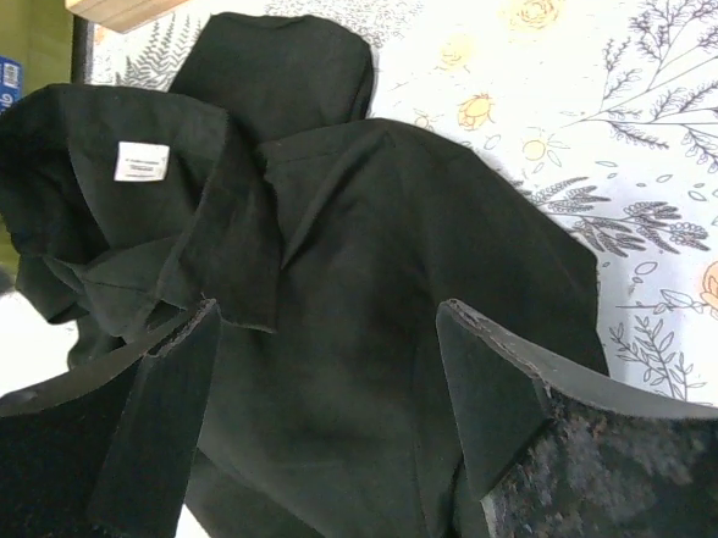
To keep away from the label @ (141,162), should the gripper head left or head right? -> Right.
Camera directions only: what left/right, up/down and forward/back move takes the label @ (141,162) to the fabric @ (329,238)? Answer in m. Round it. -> 0.13 metres to the right, 0.05 metres down and 0.05 metres back.
